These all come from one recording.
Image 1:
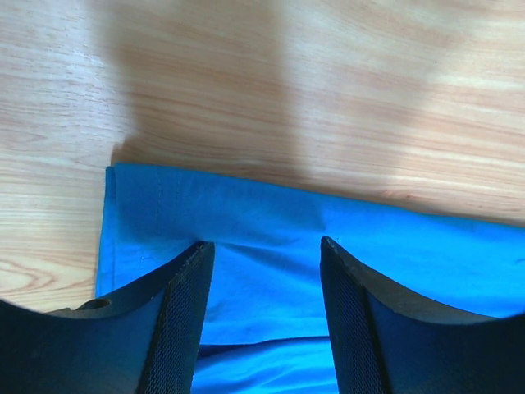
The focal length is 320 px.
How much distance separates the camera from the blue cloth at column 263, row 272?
6.6 inches
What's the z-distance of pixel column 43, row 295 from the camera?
6.0 inches
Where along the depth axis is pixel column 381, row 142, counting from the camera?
5.4 inches
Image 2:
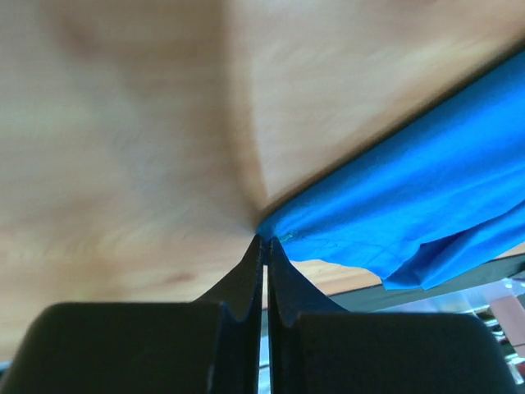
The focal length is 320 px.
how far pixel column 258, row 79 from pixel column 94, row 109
1.6 inches
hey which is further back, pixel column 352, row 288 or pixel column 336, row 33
pixel column 352, row 288
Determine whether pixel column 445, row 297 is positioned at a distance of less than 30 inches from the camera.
yes
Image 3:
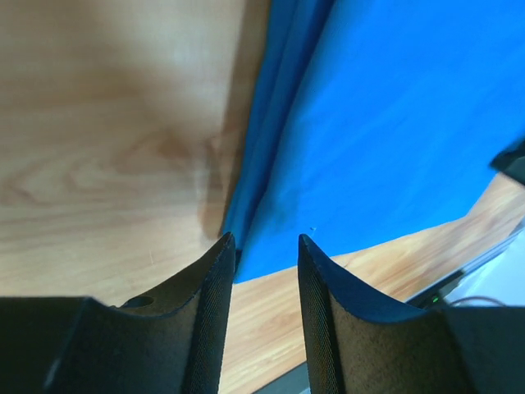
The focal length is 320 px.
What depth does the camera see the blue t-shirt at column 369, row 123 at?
6.1 inches
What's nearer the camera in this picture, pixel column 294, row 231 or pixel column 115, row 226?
pixel column 115, row 226
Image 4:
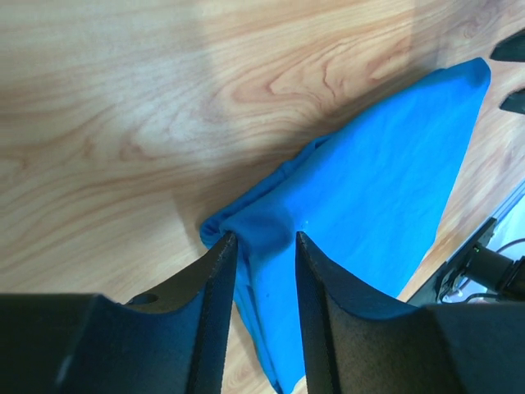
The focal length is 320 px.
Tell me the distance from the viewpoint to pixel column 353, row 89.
7.9 inches
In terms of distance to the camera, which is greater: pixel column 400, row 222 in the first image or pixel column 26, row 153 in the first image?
pixel column 400, row 222 in the first image
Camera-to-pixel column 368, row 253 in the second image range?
7.9 inches
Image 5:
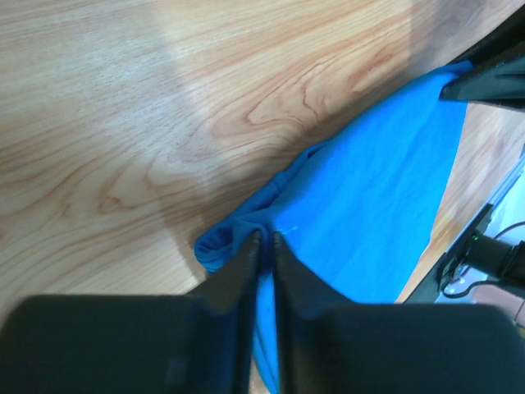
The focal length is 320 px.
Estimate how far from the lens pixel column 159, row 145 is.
5.2 inches
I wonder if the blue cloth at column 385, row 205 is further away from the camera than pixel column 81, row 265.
yes
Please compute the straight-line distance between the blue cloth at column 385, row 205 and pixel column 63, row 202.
8.4 inches
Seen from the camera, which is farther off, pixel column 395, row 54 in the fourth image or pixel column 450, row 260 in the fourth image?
pixel column 450, row 260 in the fourth image
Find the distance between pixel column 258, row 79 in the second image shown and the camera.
3.1 inches
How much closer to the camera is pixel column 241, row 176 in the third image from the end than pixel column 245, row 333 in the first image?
1.5 inches
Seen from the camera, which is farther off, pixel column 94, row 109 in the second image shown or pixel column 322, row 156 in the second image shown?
pixel column 322, row 156 in the second image shown
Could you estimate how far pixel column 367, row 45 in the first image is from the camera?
4.3 inches
